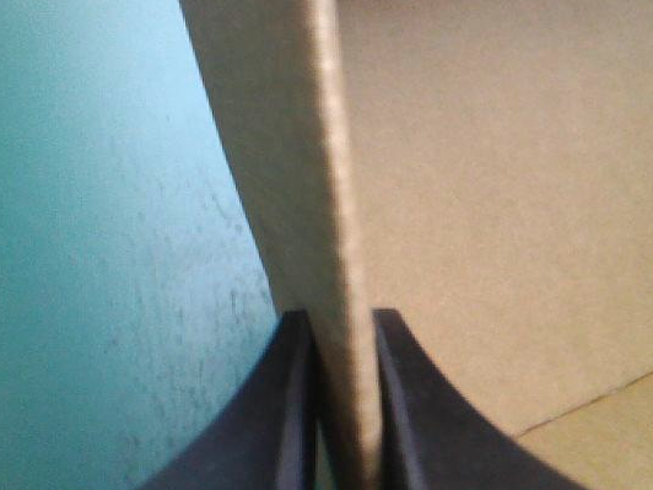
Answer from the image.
* **the spot at (x=413, y=383) ↔ the spot at (x=102, y=485) distance (cm):** 29
* **the spot at (x=101, y=81) camera range (cm):** 42
* **camera range to the spot at (x=102, y=485) (cm):** 33
